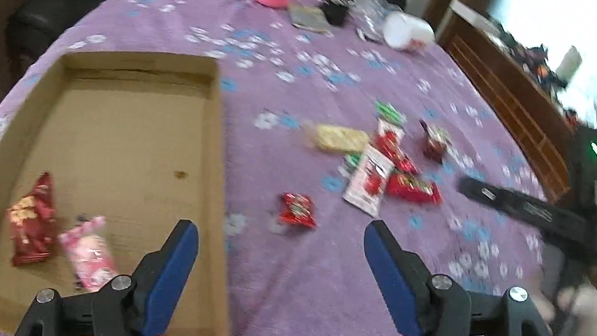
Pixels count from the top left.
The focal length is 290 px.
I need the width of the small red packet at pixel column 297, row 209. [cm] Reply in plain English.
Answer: The small red packet at pixel column 297, row 209 is approximately 2.9 cm in width.
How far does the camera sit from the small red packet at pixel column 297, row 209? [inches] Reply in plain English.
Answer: In camera coordinates, the small red packet at pixel column 297, row 209 has a depth of 9.4 in.
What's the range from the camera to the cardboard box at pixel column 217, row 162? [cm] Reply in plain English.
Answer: Looking through the camera, the cardboard box at pixel column 217, row 162 is about 22.8 cm away.
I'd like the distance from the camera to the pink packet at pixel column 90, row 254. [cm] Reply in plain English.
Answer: Seen from the camera, the pink packet at pixel column 90, row 254 lies at a depth of 15.6 cm.
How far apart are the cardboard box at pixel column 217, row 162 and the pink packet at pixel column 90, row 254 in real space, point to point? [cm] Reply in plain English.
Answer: The distance separating the cardboard box at pixel column 217, row 162 and the pink packet at pixel column 90, row 254 is roughly 12.6 cm.
